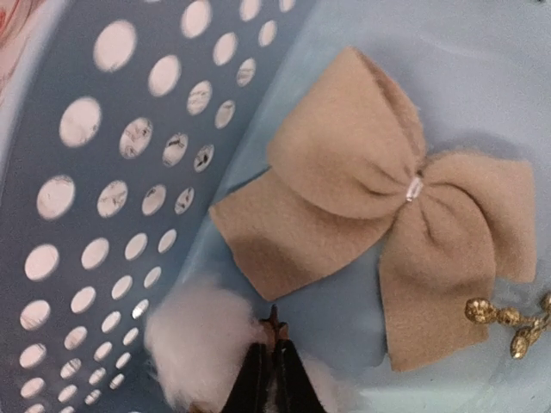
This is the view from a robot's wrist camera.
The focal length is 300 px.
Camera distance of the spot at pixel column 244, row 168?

About 10.8 centimetres.

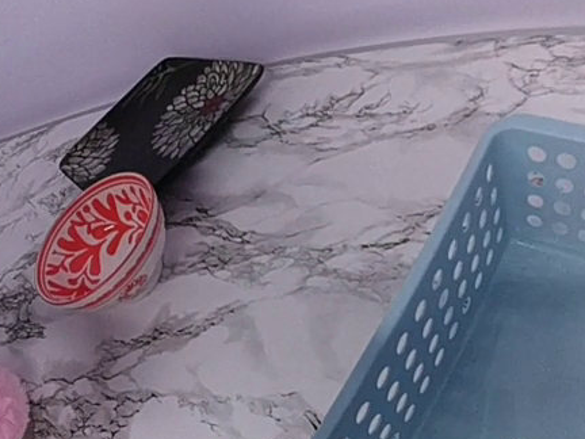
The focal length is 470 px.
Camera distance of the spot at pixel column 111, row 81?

About 60.1 centimetres.

